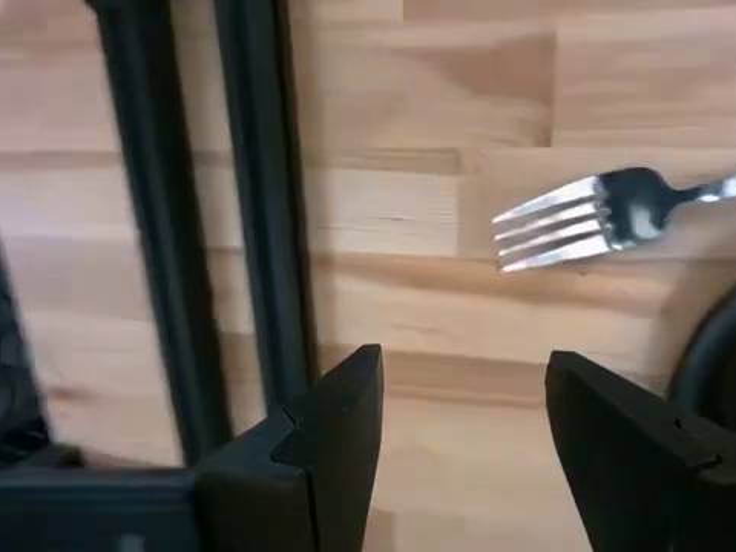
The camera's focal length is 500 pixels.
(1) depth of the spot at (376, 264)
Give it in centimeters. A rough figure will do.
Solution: 24 centimeters
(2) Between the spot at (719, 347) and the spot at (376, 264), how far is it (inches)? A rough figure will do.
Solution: 6 inches
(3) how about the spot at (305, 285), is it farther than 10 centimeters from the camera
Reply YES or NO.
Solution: YES
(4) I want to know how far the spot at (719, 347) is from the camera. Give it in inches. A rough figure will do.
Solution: 7 inches
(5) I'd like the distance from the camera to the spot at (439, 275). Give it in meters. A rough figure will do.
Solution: 0.23 meters
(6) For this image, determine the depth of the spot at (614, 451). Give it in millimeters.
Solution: 71 millimeters
